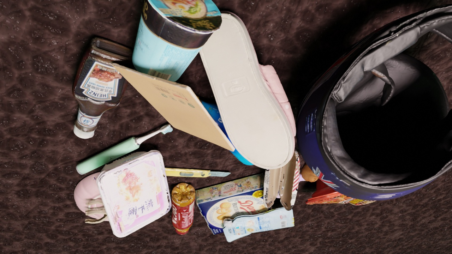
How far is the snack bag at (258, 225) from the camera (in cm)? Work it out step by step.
Opposite edges: (223, 231), (293, 213)
Physical size: about 19.2 cm
Size in the image = sqrt((293 - 223)^2 + (231 - 213)^2) = 72 px
Focal length: about 320 px
Depth = focal length * physical size / size in the image = 320 * 19.2 / 72 = 85.3 cm
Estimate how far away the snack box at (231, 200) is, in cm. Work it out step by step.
Opposite edges: (196, 204), (263, 186)
Physical size: about 18.4 cm
Size in the image = sqrt((263 - 196)^2 + (204 - 186)^2) = 69 px
Depth = focal length * physical size / size in the image = 320 * 18.4 / 69 = 85.3 cm
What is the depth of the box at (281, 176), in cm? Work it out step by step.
Opposite edges: (294, 151), (288, 210)
Physical size: about 13.8 cm
Size in the image = sqrt((294 - 288)^2 + (210 - 151)^2) = 59 px
Depth = focal length * physical size / size in the image = 320 * 13.8 / 59 = 74.8 cm
